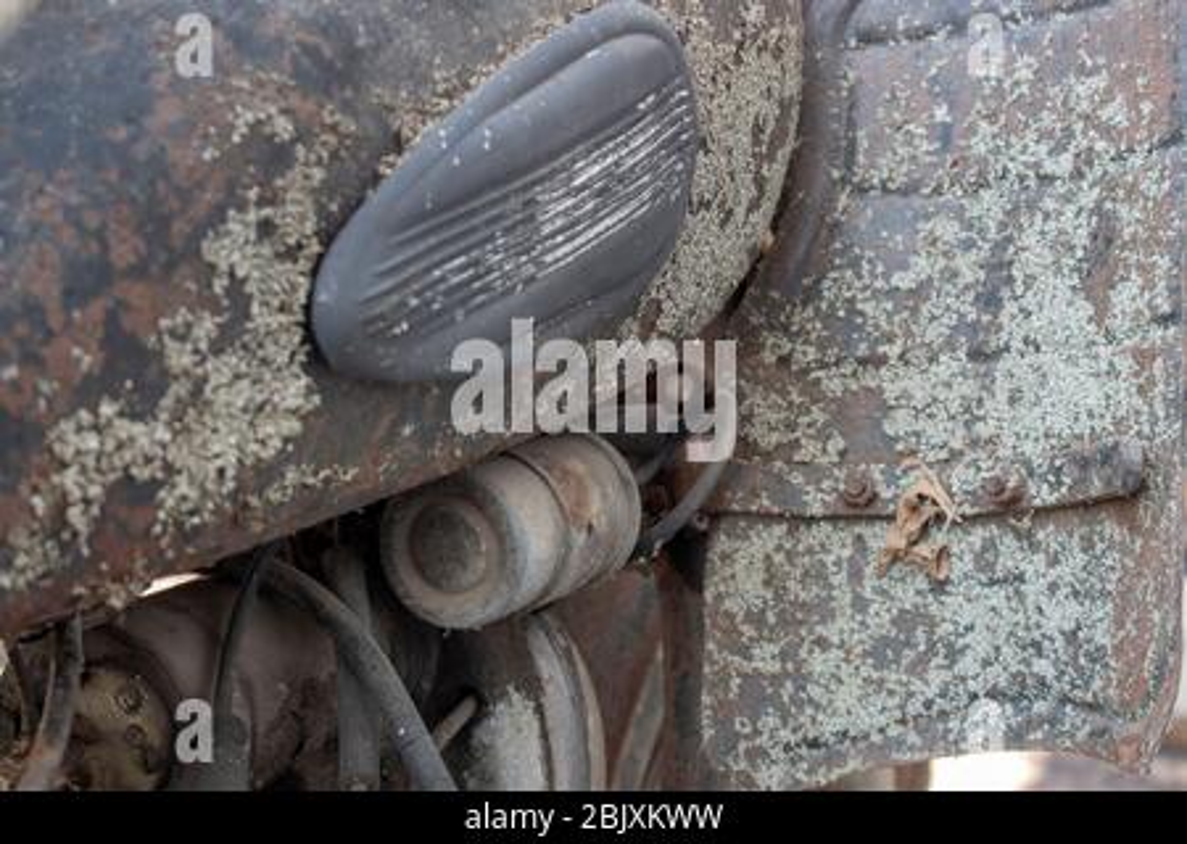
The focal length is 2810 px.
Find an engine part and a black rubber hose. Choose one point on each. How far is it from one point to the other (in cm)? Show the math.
Engine part: at (513, 531), depth ≈ 117.4 cm
Black rubber hose: at (225, 692), depth ≈ 111.5 cm
Difference across the image ≈ 12.8 cm
Depth difference = 117.4 - 111.5 = 5.9 cm
Distance = sqrt(difference across the image^2 + depth difference^2) = sqrt(12.8^2 + 5.9^2) = 14.1 cm
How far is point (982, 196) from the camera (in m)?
1.30
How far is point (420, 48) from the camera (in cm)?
105.2
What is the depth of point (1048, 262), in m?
1.30
